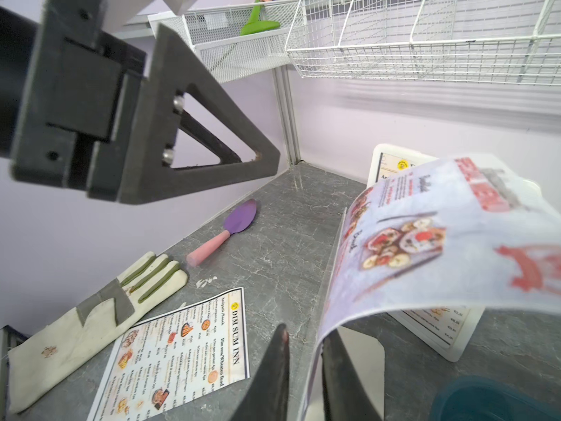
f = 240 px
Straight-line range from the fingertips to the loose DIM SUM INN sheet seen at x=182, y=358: 340 millimeters.
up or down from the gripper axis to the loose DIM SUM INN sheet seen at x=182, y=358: Down.
